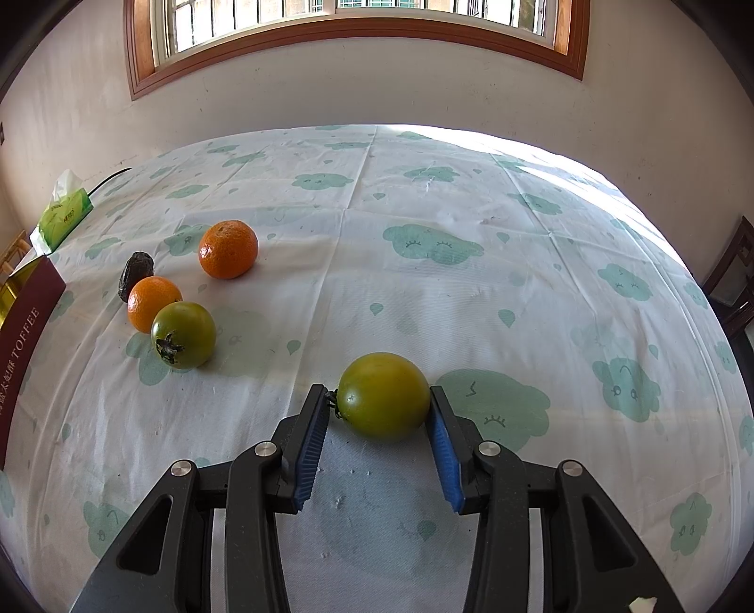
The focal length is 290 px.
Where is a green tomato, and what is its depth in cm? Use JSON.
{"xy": [383, 392], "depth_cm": 9.7}
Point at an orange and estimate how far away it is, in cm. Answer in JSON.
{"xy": [229, 247], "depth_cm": 15.9}
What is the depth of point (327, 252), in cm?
19.1
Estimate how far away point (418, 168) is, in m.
0.294
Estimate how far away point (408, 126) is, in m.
0.420
